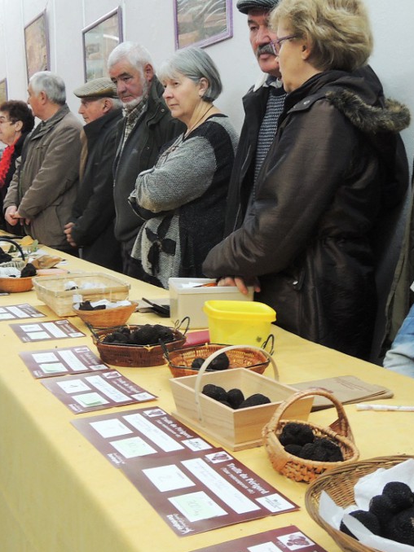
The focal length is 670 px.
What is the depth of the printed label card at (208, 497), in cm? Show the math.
Opposite edges: (120, 466), (297, 509)
Physical span ≈ 26.9 cm
Span in the image = √((297 − 120)² + (509 − 466)²) = 182 px
Distance = focal length × physical span ÷ span in the image = 670 × 26.9 ÷ 182 = 99.0 cm
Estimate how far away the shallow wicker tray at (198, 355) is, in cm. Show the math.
Opposite edges: (167, 363), (271, 358)
Physical span ≈ 23.0 cm
Span in the image = √((271 − 167)² + (363 − 358)²) = 104 px
Distance = focal length × physical span ÷ span in the image = 670 × 23.0 ÷ 104 = 148.2 cm
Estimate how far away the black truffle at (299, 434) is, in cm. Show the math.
Opposite edges: (278, 436), (315, 435)
Physical span ≈ 5.7 cm
Span in the image = √((315 − 278)² + (436 − 435)²) = 37 px
Distance = focal length × physical span ÷ span in the image = 670 × 5.7 ÷ 37 = 103.2 cm
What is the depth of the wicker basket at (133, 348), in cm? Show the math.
Opposite edges: (96, 348), (184, 342)
Physical span ≈ 21.1 cm
Span in the image = √((184 − 96)² + (348 − 342)²) = 88 px
Distance = focal length × physical span ÷ span in the image = 670 × 21.1 ÷ 88 = 160.6 cm
